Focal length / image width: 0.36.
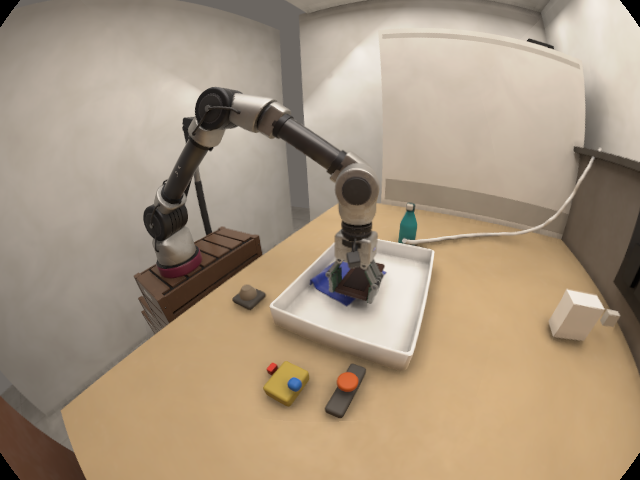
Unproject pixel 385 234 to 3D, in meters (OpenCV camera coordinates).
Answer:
(0.268, -0.023, 0.923)

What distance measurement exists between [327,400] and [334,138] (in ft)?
6.861

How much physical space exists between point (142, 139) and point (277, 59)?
1.757 meters

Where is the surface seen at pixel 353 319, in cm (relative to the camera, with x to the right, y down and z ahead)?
(7.8, 18.5, 51.3)

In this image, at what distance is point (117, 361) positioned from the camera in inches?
43.66

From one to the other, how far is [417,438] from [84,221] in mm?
1781

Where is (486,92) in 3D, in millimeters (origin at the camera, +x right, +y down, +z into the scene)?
(792, -701, 739)

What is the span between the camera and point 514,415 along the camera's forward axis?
0.745 feet

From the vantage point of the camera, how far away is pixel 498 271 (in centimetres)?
62.8

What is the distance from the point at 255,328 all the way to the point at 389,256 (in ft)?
1.585

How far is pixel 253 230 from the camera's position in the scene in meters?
2.359

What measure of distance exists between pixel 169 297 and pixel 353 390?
604mm

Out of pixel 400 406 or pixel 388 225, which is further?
pixel 388 225

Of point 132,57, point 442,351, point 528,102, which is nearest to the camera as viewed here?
point 442,351

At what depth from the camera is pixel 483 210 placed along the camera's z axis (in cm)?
99.4

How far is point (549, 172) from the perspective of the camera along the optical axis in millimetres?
713

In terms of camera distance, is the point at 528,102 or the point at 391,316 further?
the point at 528,102

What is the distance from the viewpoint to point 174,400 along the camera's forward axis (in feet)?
1.023

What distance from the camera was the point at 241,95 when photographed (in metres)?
0.431

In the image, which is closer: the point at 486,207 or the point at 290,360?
the point at 290,360

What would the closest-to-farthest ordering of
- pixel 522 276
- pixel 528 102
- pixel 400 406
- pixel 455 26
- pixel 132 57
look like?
pixel 400 406 → pixel 522 276 → pixel 528 102 → pixel 132 57 → pixel 455 26

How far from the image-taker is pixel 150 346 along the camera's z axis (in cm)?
42.3

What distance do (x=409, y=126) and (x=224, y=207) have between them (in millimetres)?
1642
